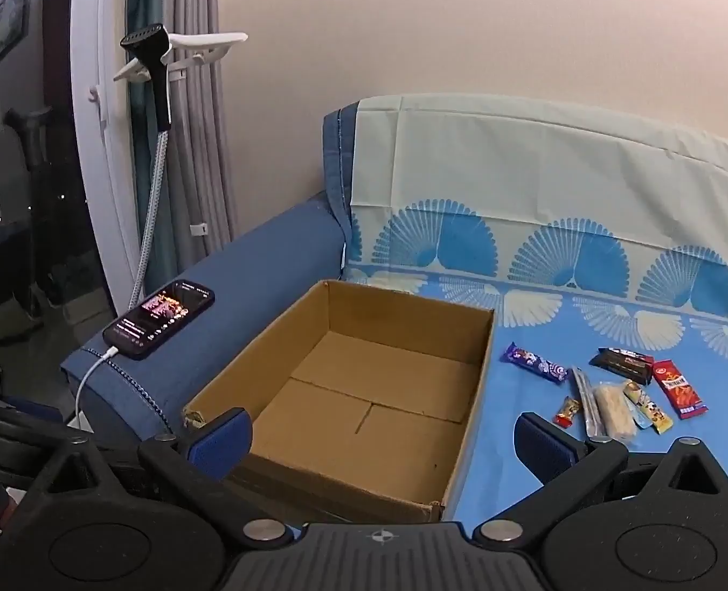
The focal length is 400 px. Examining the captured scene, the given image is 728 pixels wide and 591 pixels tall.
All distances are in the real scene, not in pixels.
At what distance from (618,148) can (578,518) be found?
85.6 centimetres

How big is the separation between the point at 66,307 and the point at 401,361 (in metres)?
1.37

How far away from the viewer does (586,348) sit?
657 mm

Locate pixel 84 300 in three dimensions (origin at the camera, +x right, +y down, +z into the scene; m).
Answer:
(-1.071, 0.003, 1.273)

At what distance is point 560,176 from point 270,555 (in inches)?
33.26

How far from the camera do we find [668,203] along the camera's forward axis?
0.65 m

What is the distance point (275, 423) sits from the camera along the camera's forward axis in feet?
1.65

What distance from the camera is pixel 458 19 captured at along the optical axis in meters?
0.77

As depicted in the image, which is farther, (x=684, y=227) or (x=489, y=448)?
(x=684, y=227)

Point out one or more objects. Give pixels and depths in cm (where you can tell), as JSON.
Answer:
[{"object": "empty open cardboard box", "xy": [482, 366]}, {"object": "small red candy", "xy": [568, 412], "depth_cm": 52.1}, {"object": "black bar", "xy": [622, 362], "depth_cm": 59.6}, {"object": "phone", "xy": [159, 318], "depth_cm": 46.6}, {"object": "clear wrapped bar", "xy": [615, 407]}, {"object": "purple bar", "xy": [536, 362], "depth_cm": 61.2}]

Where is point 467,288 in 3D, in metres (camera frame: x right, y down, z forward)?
(0.221, -0.017, 0.844)

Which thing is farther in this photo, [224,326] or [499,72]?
[499,72]

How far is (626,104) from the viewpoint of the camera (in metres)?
0.71

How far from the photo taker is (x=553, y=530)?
51 mm

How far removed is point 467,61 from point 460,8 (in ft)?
0.46

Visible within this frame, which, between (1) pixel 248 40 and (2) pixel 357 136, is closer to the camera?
(2) pixel 357 136

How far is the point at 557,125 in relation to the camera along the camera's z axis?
27.69 inches

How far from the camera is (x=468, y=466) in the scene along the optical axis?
0.42 m
